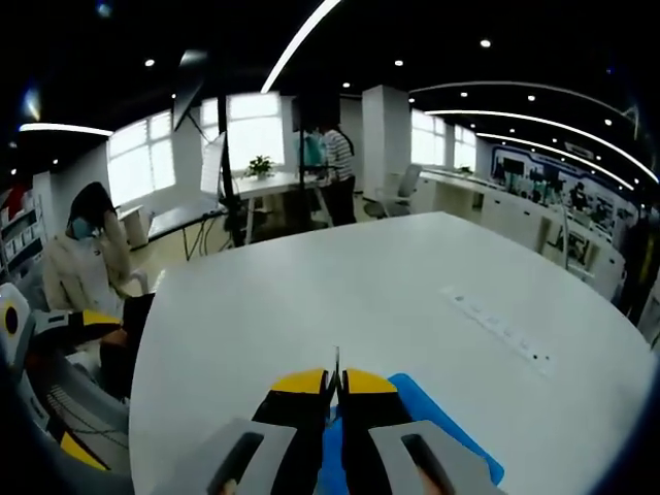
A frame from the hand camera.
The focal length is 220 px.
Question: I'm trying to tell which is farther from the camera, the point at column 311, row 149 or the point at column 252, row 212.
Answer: The point at column 252, row 212.

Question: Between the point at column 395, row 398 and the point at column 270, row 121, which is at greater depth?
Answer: The point at column 270, row 121.

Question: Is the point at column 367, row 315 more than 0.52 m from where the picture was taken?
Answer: No.

